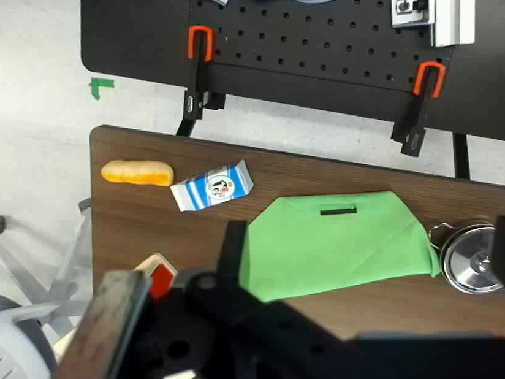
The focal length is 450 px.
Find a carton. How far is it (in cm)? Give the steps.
Location: (212, 186)
Endpoints: (175, 202), (250, 176)
Span in pixels = √((250 - 175)² + (202 - 176)²) = 79 px
Real span ≈ 11.3 cm
Depth = focal length · real span / span in pixels = 450 · 11.3 / 79 = 64.4 cm
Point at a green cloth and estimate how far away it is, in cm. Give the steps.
Location: (334, 246)
Endpoints: (327, 195), (341, 288)
Span in pixels = √((341 - 327)² + (288 - 195)²) = 94 px
Real span ≈ 13.8 cm
Depth = focal length · real span / span in pixels = 450 · 13.8 / 94 = 66.1 cm
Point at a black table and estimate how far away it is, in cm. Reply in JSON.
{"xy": [303, 74], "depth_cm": 53.4}
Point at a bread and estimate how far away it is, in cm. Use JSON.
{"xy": [136, 173], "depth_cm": 61.6}
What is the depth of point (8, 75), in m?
1.349
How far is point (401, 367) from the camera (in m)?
0.082
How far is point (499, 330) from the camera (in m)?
0.647
